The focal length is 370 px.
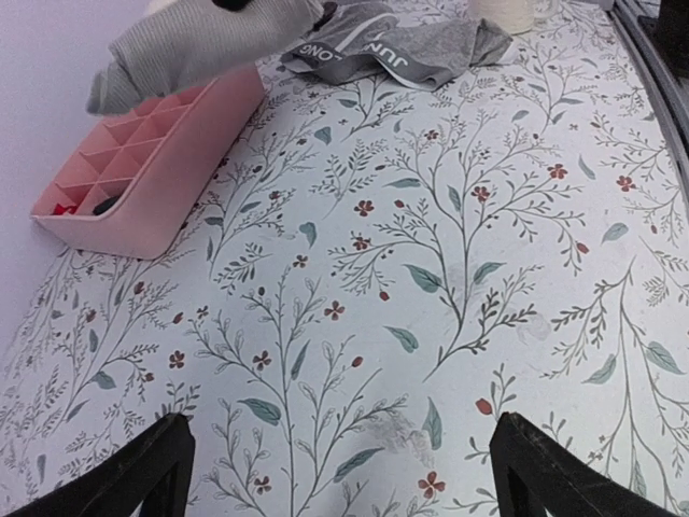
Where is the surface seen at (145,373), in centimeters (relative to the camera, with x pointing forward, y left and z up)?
(26.7, 16.4, -10.1)

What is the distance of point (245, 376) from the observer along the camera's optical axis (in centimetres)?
24.4

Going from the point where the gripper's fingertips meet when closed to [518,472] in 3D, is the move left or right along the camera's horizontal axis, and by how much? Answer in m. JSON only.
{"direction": "right", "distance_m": 0.046}

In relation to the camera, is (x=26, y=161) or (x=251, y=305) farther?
(x=26, y=161)

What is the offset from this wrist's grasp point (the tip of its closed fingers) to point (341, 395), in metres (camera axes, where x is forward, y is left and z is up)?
(0.124, 0.000, -0.037)

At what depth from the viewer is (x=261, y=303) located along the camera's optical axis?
27.6 centimetres

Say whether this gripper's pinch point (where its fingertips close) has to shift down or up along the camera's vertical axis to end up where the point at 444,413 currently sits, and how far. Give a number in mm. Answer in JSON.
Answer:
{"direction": "down", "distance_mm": 41}

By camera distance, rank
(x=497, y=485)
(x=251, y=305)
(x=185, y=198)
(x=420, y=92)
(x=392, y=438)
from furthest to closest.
(x=420, y=92)
(x=185, y=198)
(x=251, y=305)
(x=392, y=438)
(x=497, y=485)

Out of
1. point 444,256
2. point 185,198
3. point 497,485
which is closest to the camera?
point 497,485

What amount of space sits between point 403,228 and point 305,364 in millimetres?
124

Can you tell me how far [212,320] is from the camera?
0.279 metres

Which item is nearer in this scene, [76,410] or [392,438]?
[392,438]

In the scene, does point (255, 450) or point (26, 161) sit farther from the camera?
point (26, 161)

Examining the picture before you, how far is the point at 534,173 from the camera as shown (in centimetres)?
27.1

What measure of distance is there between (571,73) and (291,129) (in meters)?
0.339

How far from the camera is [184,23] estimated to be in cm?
13.1

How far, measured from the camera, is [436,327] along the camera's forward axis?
0.226m

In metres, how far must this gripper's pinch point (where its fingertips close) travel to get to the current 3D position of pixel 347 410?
0.126

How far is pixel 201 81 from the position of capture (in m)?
0.153

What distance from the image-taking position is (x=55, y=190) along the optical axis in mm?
380

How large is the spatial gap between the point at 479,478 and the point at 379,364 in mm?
94

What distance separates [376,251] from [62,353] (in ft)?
1.146

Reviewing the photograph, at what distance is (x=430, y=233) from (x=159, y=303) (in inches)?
9.59

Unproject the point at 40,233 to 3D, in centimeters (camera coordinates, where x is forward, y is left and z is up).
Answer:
(39.4, 42.2, 2.8)

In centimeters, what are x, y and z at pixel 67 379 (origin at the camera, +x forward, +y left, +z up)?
(28.8, 28.0, -12.9)

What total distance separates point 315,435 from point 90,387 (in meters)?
0.231

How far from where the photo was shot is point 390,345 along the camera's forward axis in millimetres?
229
